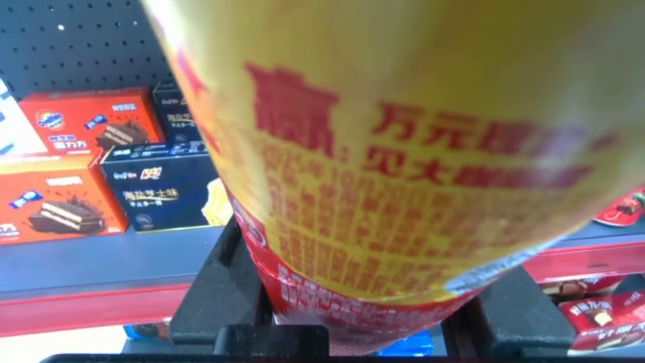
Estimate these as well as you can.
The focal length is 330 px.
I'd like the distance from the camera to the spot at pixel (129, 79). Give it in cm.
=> 48.0
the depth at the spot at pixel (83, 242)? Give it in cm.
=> 37.9
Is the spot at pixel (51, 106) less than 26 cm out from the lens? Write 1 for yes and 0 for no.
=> 0
